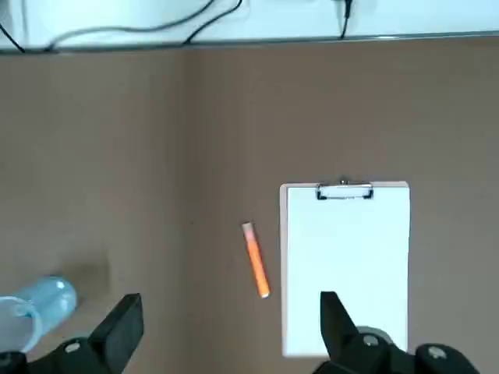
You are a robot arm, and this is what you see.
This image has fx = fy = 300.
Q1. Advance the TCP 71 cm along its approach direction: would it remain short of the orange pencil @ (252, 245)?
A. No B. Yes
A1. A. No

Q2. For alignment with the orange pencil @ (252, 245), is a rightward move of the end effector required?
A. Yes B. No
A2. A. Yes

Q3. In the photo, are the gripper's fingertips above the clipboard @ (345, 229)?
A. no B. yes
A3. A. no

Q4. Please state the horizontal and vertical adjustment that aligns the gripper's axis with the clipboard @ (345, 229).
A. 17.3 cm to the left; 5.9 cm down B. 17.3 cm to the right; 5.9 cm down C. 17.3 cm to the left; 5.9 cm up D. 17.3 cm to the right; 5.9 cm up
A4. B. 17.3 cm to the right; 5.9 cm down

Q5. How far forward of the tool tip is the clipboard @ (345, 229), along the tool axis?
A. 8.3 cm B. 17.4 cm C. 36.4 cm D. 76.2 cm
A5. C. 36.4 cm

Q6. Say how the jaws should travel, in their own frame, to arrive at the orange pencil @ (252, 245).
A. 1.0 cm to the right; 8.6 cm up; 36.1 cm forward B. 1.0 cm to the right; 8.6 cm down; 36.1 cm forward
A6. B. 1.0 cm to the right; 8.6 cm down; 36.1 cm forward

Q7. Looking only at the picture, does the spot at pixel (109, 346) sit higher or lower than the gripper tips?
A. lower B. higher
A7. A. lower

